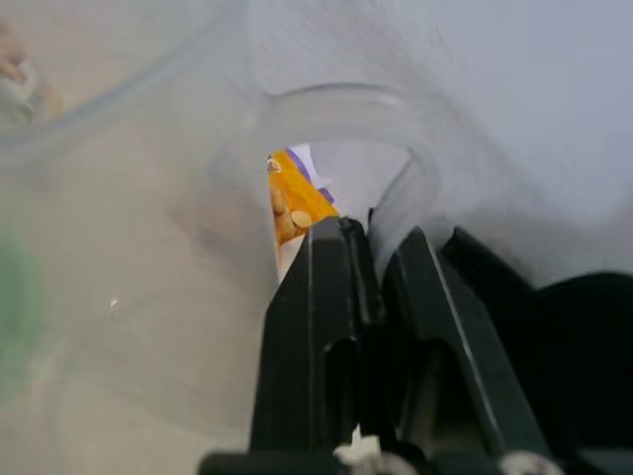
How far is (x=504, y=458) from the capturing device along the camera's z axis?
0.05 metres

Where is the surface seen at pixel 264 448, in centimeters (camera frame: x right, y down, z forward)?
(-0.8, 3.2, 5.7)

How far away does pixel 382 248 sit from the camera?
67mm

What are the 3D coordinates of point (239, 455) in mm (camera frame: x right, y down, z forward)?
(-10, 29, 51)

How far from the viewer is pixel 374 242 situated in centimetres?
6.8

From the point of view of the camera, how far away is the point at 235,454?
0.170ft

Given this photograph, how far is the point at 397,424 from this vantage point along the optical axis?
2.65 inches

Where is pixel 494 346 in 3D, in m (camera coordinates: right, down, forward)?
(0.028, 0.017, 0.060)

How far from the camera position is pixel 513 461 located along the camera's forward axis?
0.05 meters

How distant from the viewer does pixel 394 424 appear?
68 millimetres

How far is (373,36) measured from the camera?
468mm

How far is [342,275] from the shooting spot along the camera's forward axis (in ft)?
0.21
